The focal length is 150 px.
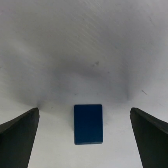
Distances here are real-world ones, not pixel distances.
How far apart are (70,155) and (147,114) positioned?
0.17m

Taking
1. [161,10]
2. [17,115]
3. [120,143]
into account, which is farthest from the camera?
[120,143]

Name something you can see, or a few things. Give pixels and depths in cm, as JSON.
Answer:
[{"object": "separate dark blue block", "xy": [88, 124], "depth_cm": 15.5}]

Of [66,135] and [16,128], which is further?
[66,135]

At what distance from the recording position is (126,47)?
111 mm

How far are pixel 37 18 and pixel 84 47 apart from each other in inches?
1.39

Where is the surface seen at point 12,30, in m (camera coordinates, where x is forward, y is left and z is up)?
(0.098, 0.045, 0.034)

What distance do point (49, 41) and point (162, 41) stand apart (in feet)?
0.26

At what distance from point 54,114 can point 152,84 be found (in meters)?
0.10

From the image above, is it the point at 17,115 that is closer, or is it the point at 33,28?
the point at 33,28

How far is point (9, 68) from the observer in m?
0.12

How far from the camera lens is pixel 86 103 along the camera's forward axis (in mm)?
154

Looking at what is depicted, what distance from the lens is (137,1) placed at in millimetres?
90

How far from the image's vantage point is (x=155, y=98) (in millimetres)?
153

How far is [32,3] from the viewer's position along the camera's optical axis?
88 mm

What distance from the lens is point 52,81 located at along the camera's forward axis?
0.13m

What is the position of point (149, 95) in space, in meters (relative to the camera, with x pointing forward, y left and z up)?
(0.150, -0.065, -0.012)

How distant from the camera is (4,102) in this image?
0.15 m
